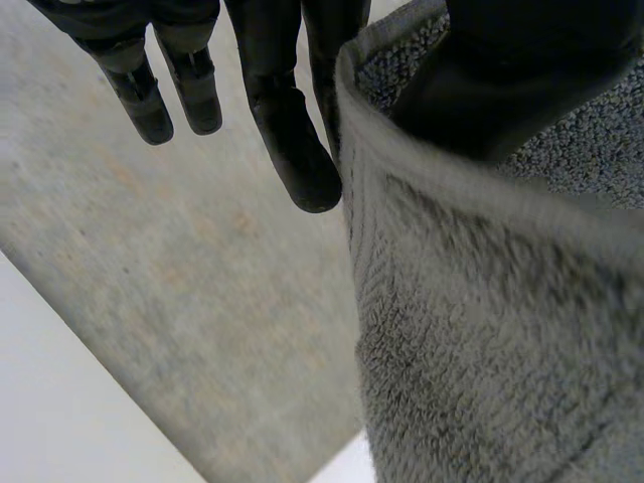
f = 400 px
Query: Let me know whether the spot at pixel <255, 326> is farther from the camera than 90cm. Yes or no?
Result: No
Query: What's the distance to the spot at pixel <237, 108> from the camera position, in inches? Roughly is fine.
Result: Approx. 27in
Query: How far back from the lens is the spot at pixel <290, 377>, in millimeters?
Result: Approx. 673mm
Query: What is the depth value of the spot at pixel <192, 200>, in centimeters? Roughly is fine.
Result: Approx. 67cm
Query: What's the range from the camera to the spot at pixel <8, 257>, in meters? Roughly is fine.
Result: Approx. 0.63m
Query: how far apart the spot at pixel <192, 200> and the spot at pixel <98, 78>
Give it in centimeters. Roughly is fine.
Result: Approx. 26cm
